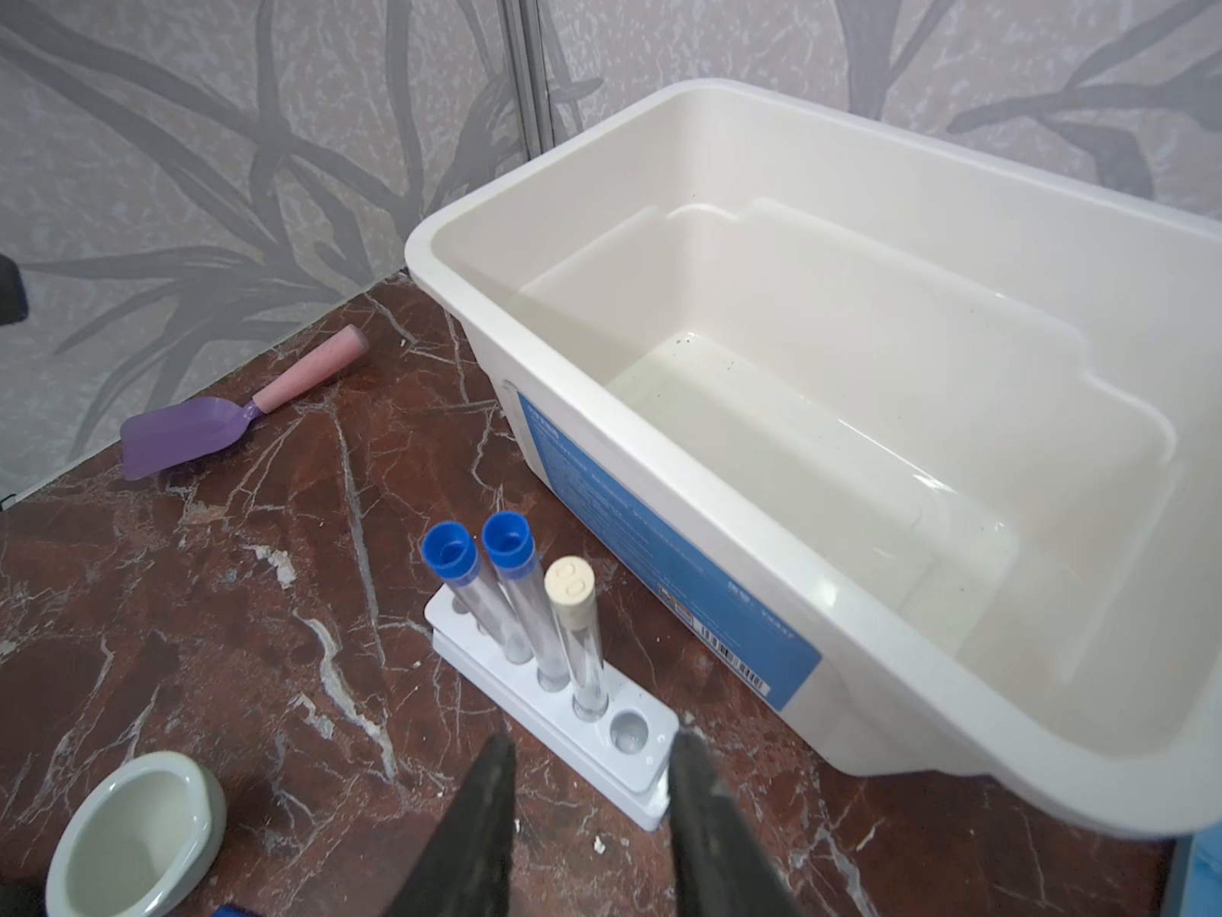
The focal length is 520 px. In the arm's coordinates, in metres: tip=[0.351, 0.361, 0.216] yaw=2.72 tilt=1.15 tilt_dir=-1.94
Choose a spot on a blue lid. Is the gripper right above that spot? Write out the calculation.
Blue lid: pixel (505, 533)
Spot straight below the gripper: (628, 850)
Offset right in the picture ≈ -0.029 m
Offset up in the picture ≈ 0.069 m
Picture right, in the arm's axes = (cos(yaw), sin(yaw)) = (cos(2.72), sin(2.72)) = (-0.912, 0.409)
Picture up, in the arm's axes = (-sin(yaw), cos(yaw)) = (-0.409, -0.912)
Move = offset right * picture right + offset up * picture up = -0.029 * (-0.912, 0.409) + 0.069 * (-0.409, -0.912) = (-0.002, -0.075) m
Goal = tip + move = (0.351, 0.361) + (-0.002, -0.075) = (0.349, 0.286) m
Length of the move = sqrt((-0.002)^2 + (-0.075)^2) = 0.075 m
Lined up (within 0.02 m)? 0.075 >= 0.02, so no
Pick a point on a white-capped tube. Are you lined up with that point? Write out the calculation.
White-capped tube: pixel (570, 575)
Spot straight below the gripper: (628, 850)
Offset right in the picture ≈ -0.008 m
Offset up in the picture ≈ 0.054 m
Picture right, in the arm's axes = (cos(yaw), sin(yaw)) = (cos(2.72), sin(2.72)) = (-0.912, 0.409)
Picture up, in the arm's axes = (-sin(yaw), cos(yaw)) = (-0.409, -0.912)
Move = offset right * picture right + offset up * picture up = -0.008 * (-0.912, 0.409) + 0.054 * (-0.409, -0.912) = (-0.015, -0.053) m
Goal = tip + move = (0.351, 0.361) + (-0.015, -0.053) = (0.336, 0.308) m
Length of the move = sqrt((-0.015)^2 + (-0.053)^2) = 0.055 m
Lined up (within 0.02 m)? 0.055 >= 0.02, so no
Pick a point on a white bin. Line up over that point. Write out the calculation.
White bin: pixel (927, 403)
Spot straight below the gripper: (628, 850)
Offset right in the picture ≈ 0.200 m
Offset up in the picture ≈ 0.206 m
Picture right, in the arm's axes = (cos(yaw), sin(yaw)) = (cos(2.72), sin(2.72)) = (-0.912, 0.409)
Picture up, in the arm's axes = (-sin(yaw), cos(yaw)) = (-0.409, -0.912)
Move = offset right * picture right + offset up * picture up = 0.200 * (-0.912, 0.409) + 0.206 * (-0.409, -0.912) = (-0.267, -0.106) m
Goal = tip + move = (0.351, 0.361) + (-0.267, -0.106) = (0.084, 0.255) m
Length of the move = sqrt((-0.267)^2 + (-0.106)^2) = 0.287 m
Lined up to begin with (within 0.02 m)? 0.287 >= 0.02, so no
